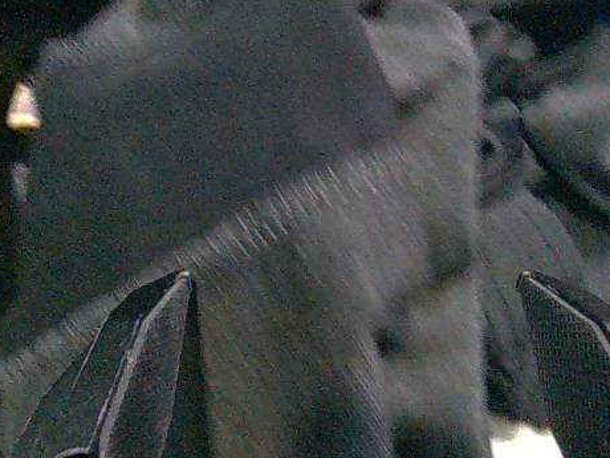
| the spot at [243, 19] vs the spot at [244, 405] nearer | The spot at [244, 405]. |
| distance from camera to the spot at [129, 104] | 13.8 cm. |
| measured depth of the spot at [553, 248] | 16.8 cm. |
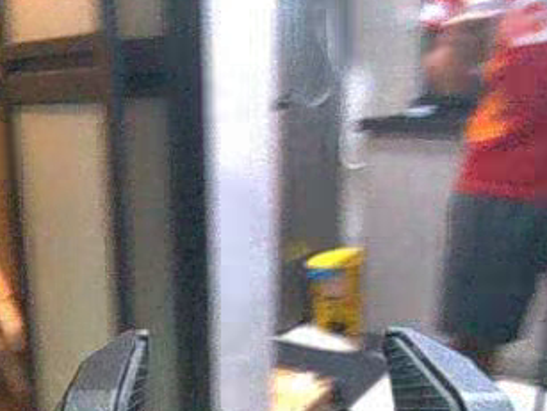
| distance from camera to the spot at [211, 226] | 112.3 cm. |
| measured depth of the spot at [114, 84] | 98.1 cm. |
